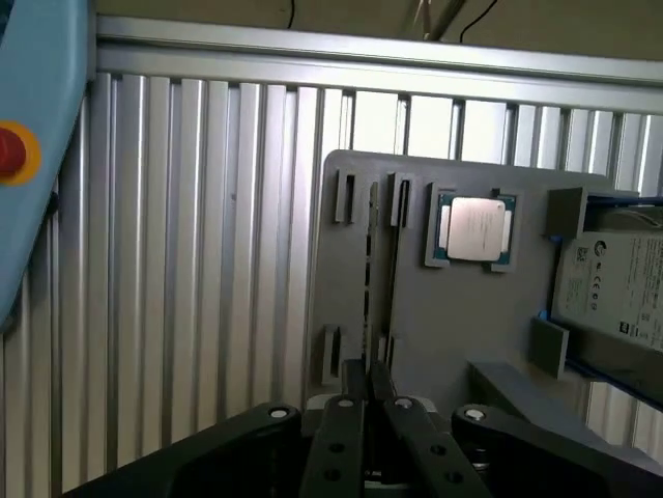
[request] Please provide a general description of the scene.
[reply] A grey fixture rests on a ribbed metal work surface and holds a processor chip, with a labelled metallic drive at its right side. Dark gripper fingers extend into view from the bottom, close to narrow upright slots in the fixture. Part of a light blue device is visible at the left edge.
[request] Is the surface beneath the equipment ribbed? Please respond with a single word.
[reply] Yes
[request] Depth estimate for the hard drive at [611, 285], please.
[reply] 0.237 m
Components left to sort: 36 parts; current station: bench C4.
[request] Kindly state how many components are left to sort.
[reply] 36 parts
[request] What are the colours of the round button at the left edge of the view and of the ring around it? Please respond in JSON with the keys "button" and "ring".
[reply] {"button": "red", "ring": "yellow-orange"}
